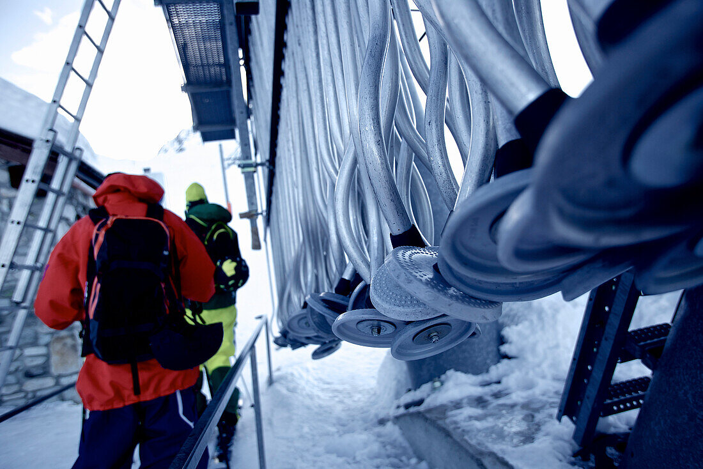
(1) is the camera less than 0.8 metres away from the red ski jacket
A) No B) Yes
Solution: A
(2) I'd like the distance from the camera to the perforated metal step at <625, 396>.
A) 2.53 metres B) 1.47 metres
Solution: B
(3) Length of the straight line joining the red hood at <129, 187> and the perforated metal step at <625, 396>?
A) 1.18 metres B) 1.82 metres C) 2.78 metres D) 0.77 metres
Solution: B
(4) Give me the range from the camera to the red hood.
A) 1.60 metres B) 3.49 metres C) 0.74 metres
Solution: A
